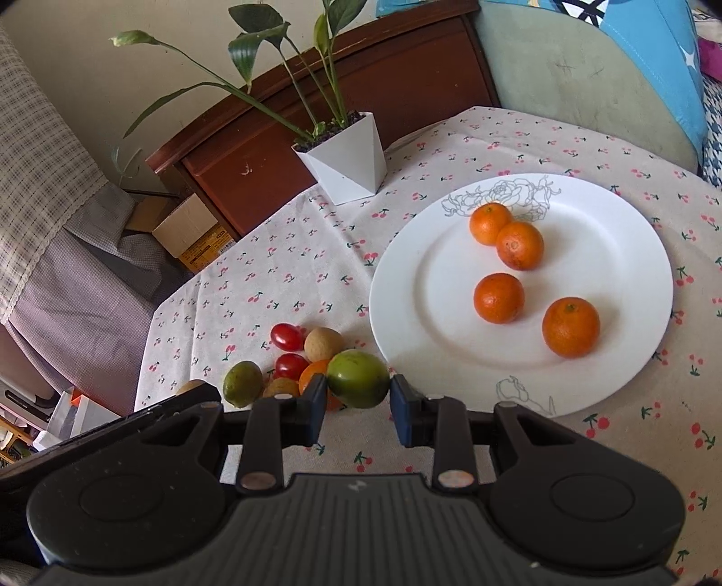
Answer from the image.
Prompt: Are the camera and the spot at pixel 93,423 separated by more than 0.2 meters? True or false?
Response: True.

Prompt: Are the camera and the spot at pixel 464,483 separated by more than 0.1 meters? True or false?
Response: False.

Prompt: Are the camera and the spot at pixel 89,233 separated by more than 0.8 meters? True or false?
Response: False.

